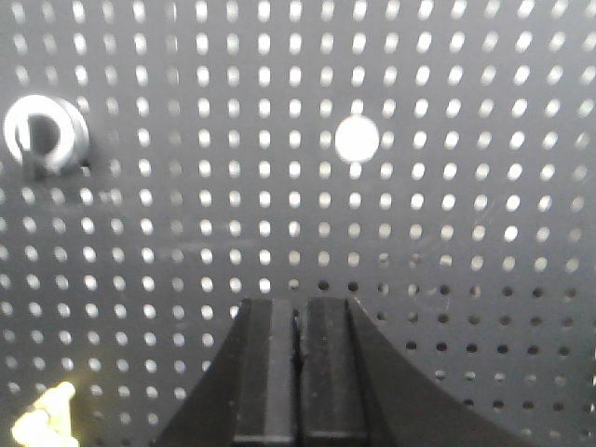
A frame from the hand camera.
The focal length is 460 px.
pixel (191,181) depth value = 0.250m
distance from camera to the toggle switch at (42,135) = 0.231m
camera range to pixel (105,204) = 0.253m
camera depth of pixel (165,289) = 0.260m
